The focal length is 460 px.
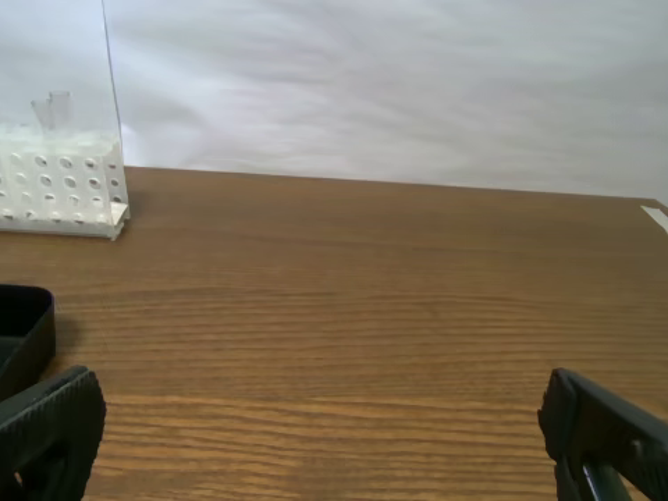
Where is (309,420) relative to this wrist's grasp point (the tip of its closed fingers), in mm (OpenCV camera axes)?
(-14, 81, 199)

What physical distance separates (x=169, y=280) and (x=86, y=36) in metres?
0.329

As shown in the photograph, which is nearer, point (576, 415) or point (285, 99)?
point (576, 415)

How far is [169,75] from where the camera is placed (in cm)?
55.2

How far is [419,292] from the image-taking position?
1.431ft

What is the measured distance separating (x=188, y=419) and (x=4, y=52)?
1.660 feet

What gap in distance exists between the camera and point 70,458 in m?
0.087

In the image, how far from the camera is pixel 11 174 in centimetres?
40.7

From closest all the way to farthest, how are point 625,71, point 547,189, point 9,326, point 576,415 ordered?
1. point 576,415
2. point 9,326
3. point 625,71
4. point 547,189

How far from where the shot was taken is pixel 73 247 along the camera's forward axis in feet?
1.422

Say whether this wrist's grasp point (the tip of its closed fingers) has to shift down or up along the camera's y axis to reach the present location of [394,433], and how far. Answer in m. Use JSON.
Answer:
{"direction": "down", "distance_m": 0.088}

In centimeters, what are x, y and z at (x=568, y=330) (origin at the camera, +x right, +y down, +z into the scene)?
(21.0, 7.2, 41.3)

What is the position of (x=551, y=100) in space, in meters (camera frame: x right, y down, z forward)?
(0.289, -0.199, 0.613)

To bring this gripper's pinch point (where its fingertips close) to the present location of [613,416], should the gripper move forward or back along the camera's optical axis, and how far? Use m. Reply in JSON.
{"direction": "back", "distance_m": 0.021}

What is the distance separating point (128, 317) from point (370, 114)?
0.397 meters

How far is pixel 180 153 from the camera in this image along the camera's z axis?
23.81 inches

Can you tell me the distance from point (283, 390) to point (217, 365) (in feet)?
0.174

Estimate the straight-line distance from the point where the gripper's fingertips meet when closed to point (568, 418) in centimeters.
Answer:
4.9

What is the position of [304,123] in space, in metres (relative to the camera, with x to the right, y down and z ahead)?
(-0.040, -0.167, 0.598)

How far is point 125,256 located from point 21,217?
111 millimetres

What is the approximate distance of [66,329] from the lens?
34.1cm

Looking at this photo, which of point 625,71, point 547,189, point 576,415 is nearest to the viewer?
point 576,415

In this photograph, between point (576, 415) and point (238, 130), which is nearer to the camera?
point (576, 415)

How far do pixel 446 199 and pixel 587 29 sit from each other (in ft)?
0.867

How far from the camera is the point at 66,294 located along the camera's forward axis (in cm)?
37.5

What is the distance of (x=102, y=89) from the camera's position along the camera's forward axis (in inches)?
21.78

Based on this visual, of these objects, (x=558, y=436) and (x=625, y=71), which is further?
(x=625, y=71)
